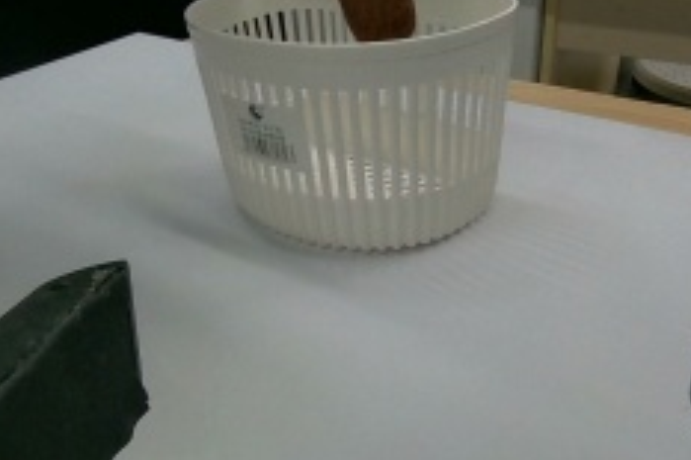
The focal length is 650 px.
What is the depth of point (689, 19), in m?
1.297
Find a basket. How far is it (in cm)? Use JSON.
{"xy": [360, 152], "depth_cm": 27.4}
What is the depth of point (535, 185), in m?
0.351
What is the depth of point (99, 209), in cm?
36.0
